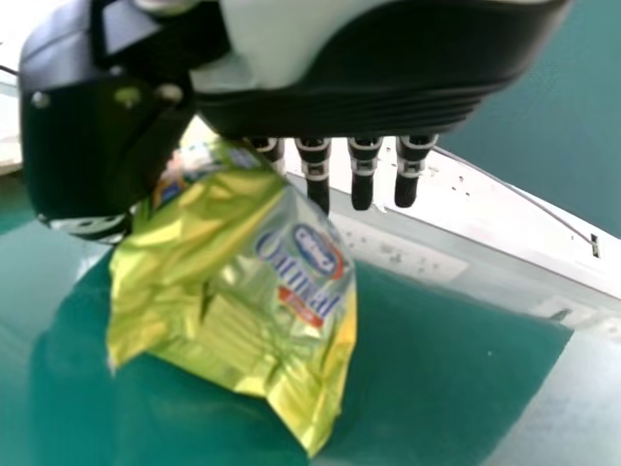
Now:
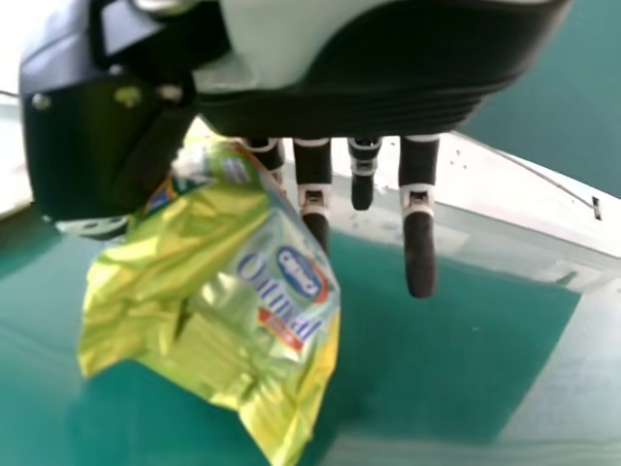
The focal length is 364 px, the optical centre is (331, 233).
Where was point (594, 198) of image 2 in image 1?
[592, 235]
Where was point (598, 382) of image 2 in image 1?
[587, 422]
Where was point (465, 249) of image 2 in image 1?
[460, 277]
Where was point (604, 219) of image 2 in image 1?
[602, 257]
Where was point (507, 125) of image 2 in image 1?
[513, 156]
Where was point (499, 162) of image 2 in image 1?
[501, 192]
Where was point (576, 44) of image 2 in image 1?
[589, 79]
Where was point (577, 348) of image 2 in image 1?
[568, 386]
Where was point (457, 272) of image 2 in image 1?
[451, 299]
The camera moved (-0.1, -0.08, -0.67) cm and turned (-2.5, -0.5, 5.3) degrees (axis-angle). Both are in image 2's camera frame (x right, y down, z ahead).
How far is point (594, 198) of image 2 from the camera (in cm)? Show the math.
Match in image 1: (592, 235)
Lens distortion: too large to triangulate
Estimated depth ≈ 57.2 cm
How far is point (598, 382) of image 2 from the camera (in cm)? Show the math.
Match in image 1: (587, 422)
Lens distortion: too large to triangulate
Estimated depth ≈ 15.2 cm
